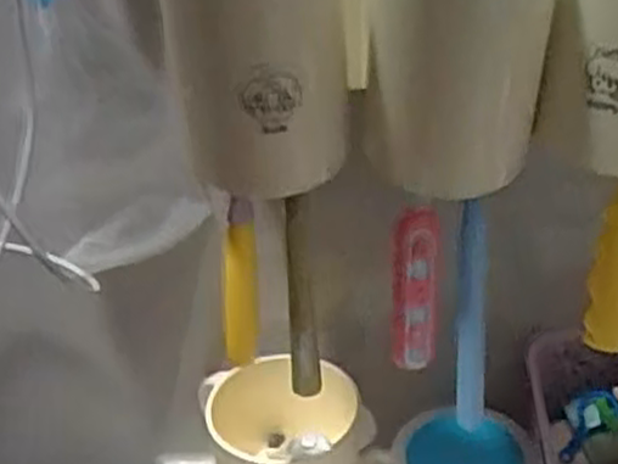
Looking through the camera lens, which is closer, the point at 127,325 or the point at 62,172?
the point at 62,172

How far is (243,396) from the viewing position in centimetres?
56.7

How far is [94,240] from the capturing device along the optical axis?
0.489 metres

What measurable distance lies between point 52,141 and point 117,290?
9.2 centimetres

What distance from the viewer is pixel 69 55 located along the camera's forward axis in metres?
0.444

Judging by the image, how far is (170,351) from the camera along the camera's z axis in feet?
1.827

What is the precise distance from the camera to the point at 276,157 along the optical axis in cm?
33.7

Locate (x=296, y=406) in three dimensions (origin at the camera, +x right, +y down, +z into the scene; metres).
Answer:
(-0.008, 0.108, 0.569)

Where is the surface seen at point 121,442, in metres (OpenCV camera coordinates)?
(-0.122, 0.138, 0.613)

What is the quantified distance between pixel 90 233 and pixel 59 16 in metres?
0.114

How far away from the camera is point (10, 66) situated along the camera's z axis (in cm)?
44.1

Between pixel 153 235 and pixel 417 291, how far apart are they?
15.8 centimetres

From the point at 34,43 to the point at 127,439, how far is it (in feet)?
0.924

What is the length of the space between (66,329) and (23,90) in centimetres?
15.6

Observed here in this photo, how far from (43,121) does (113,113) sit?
0.111ft

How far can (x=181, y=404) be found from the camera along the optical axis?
0.589 m

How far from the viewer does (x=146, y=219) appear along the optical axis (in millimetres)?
491

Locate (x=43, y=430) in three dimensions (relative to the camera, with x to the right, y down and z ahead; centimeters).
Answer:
(-17.1, 12.8, 60.9)

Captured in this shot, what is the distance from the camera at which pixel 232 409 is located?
1.872 feet
